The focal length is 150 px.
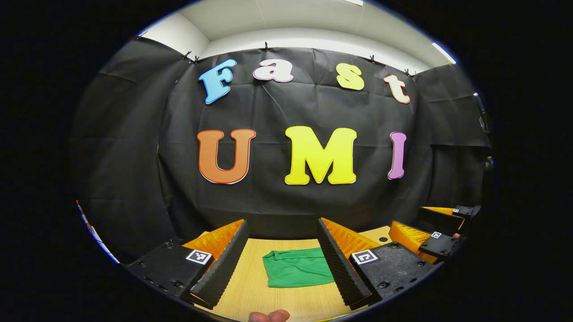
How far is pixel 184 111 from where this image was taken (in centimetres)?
59.6

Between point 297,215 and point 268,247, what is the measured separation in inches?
8.87

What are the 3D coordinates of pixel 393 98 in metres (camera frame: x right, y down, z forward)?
(0.658, -0.457, 0.603)

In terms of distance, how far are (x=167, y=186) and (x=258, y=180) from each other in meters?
0.510

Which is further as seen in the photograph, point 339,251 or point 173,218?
point 173,218

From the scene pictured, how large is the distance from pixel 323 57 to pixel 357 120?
542 millimetres

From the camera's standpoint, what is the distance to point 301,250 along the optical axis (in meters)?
0.524

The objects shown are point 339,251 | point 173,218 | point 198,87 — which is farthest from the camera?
point 198,87

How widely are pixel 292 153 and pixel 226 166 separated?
0.314 meters

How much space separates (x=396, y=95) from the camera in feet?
1.963

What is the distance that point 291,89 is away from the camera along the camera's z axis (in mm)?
644

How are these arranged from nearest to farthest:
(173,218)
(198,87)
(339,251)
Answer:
1. (339,251)
2. (173,218)
3. (198,87)

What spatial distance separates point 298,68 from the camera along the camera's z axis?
65.7 cm

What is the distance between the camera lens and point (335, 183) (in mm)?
618

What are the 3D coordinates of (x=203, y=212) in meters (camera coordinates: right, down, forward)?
(-0.417, 0.281, 0.605)

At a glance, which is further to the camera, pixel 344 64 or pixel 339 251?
pixel 344 64

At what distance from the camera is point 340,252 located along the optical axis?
7.4cm

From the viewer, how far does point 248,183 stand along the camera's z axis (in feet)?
2.040

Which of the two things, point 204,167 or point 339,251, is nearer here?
point 339,251

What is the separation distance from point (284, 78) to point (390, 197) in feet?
3.172

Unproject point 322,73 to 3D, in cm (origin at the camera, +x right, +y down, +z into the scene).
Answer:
(21.6, -59.6, 65.9)

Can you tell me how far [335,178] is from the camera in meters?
0.617

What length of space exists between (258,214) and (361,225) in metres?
0.549
